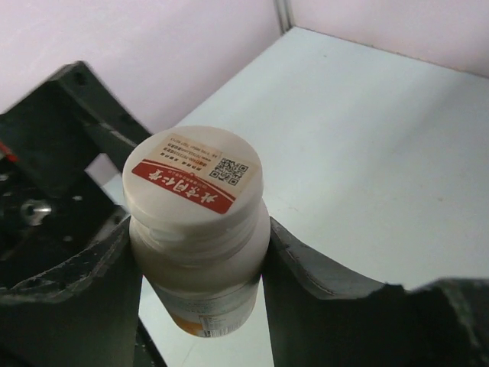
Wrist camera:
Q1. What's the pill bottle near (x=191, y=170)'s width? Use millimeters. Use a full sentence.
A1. To grasp the pill bottle near (x=191, y=170), the gripper must open about 47 mm.

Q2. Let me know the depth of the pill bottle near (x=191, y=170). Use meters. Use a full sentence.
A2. Measured from the camera, the pill bottle near (x=191, y=170) is 0.090 m away.

